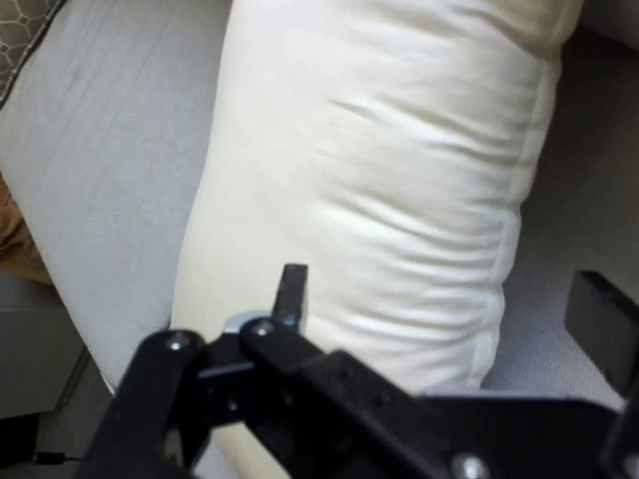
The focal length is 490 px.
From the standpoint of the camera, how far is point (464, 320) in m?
0.253

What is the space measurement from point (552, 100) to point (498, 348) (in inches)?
6.66

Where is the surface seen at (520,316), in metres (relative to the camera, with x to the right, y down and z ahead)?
(0.135, 0.052, 0.324)

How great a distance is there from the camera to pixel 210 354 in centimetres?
11.3

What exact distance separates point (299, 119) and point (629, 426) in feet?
0.669

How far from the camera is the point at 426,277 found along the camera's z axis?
23.9 centimetres

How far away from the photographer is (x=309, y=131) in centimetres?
24.4

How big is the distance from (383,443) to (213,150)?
0.261 meters

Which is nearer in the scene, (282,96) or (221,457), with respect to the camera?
(282,96)

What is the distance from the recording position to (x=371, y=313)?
241 mm

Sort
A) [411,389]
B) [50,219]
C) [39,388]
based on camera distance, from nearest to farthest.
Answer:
[411,389], [50,219], [39,388]

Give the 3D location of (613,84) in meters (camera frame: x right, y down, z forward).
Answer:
(0.188, -0.099, 0.305)

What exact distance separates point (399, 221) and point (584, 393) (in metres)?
0.173

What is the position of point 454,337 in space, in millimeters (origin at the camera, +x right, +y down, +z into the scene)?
(71, 51, 252)

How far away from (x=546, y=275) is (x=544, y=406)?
0.819ft

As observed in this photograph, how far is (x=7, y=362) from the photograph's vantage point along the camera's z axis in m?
1.480

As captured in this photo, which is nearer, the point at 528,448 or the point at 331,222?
the point at 528,448

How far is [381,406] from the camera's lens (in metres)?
0.083

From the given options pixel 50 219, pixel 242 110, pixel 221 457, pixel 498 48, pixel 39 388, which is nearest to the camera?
pixel 498 48

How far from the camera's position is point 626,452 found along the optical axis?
70mm

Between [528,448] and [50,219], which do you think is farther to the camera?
[50,219]

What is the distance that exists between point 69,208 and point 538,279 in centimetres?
68.3

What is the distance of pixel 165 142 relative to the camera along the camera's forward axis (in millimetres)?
621
